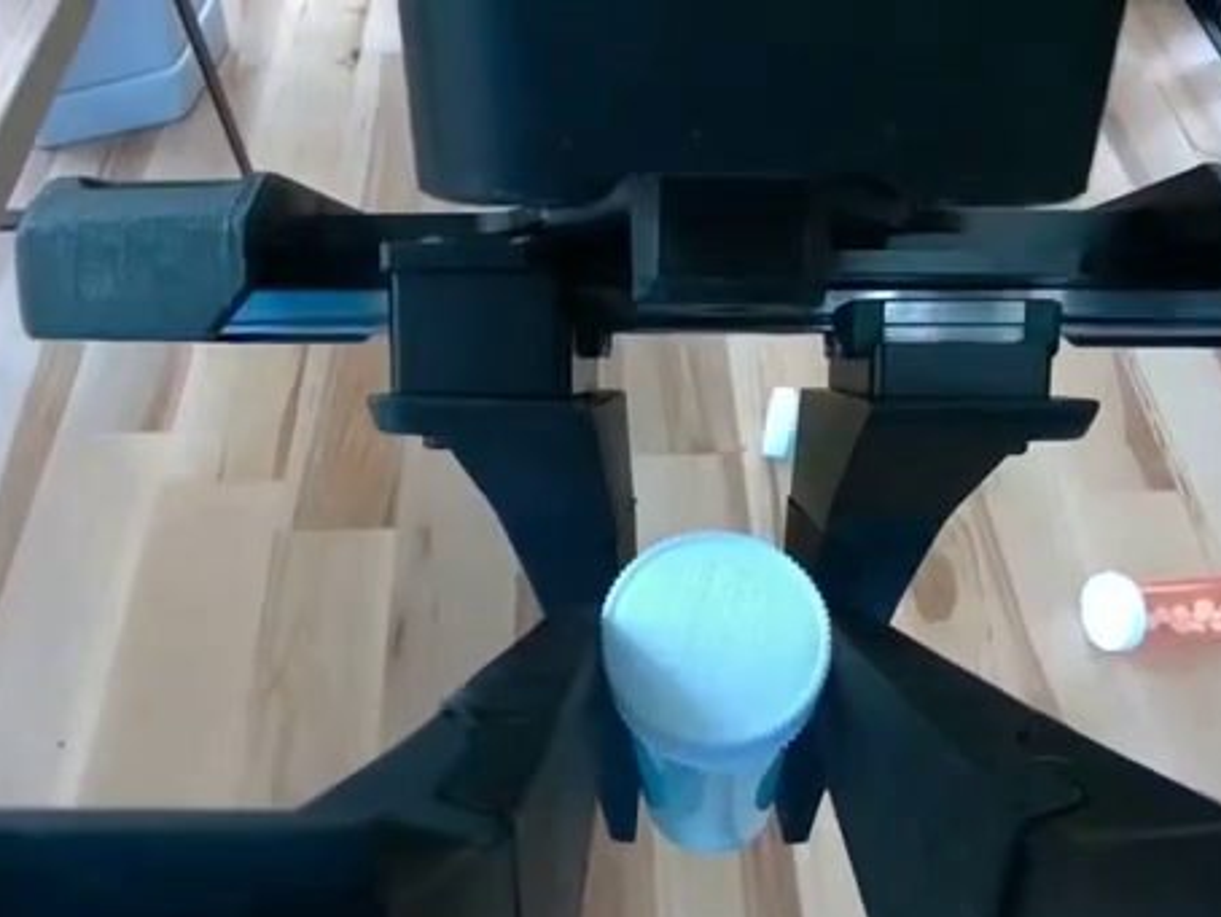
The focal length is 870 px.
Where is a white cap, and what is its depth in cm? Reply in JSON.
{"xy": [711, 689], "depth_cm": 9.1}
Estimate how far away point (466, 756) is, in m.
0.065
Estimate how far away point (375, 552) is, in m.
0.316
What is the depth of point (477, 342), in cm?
11.6
